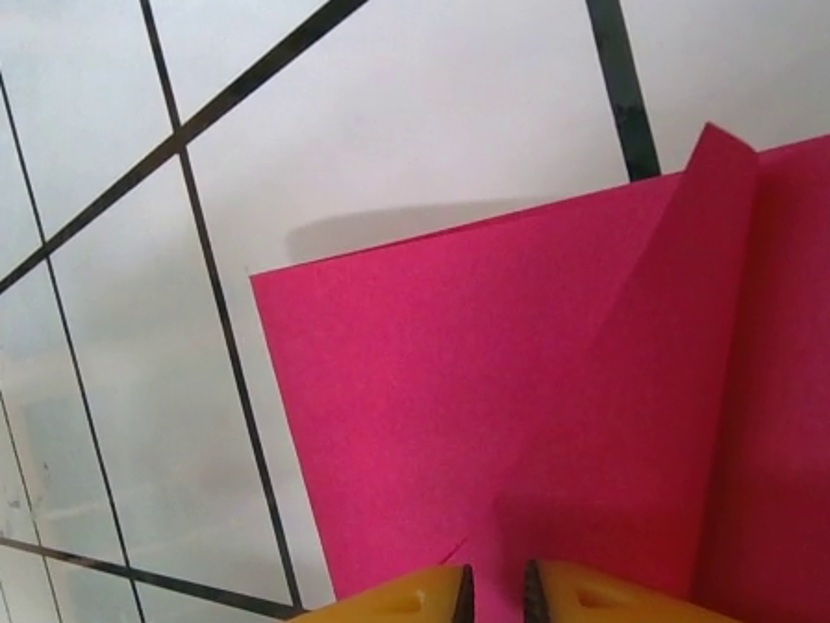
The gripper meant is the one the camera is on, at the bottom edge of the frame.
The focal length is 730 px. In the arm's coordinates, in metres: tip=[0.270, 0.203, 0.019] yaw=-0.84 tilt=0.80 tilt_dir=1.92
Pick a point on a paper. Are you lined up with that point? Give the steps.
Paper: at (508, 395)
Spot straight below the gripper: (515, 592)
Gap right in the picture ≈ -0.002 m
Gap up in the picture ≈ 0.026 m
Picture right, in the arm's axes = (cos(yaw), sin(yaw)) = (cos(-0.84), sin(-0.84)) = (0.667, -0.745)
Picture up, in the arm's axes = (-sin(yaw), cos(yaw)) = (0.745, 0.667)
Move = gap right × picture right + gap up × picture up = -0.002 × (0.667, -0.745) + 0.026 × (0.745, 0.667) = (0.018, 0.019) m
Target = tip + move = (0.270, 0.203) + (0.018, 0.019) = (0.288, 0.222) m
Distance to move = √(0.018² + 0.019²) = 0.026 m
Lined up (within 0.02 m)? 0.026 ≥ 0.02, so no
